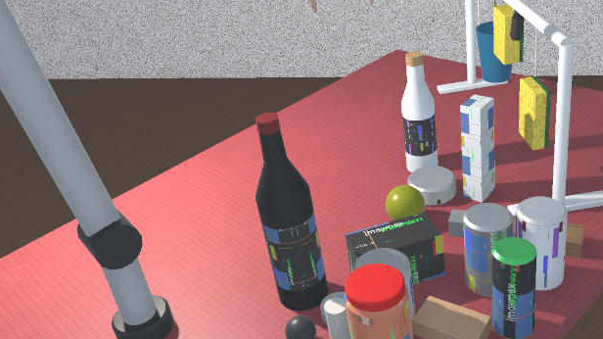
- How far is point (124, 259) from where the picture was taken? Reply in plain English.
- It's about 84.4cm away.
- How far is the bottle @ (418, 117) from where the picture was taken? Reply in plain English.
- It's about 112.7cm away.
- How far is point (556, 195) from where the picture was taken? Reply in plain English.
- It's about 101.2cm away.
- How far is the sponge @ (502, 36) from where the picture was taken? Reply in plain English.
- It's about 117.4cm away.
